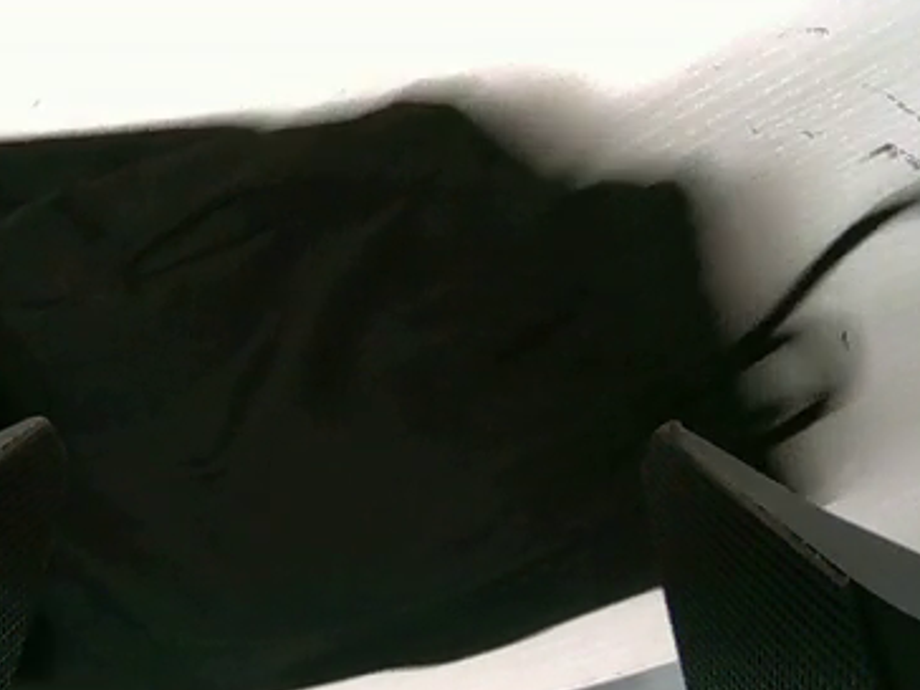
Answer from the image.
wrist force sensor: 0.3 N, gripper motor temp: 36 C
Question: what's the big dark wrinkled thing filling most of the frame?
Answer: It's a piece of black fabric, possibly a garment or a bag.

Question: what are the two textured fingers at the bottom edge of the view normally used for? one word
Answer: Gripping

Question: sideways offset the spot near (x=291, y=362) vs gripper
A rough figure will do.
Answer: About 30 mm to the left.

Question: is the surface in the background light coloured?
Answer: Yes, the background surface is white or pale grey.

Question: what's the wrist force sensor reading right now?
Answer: The wrist force sensor reads 0.3 N.

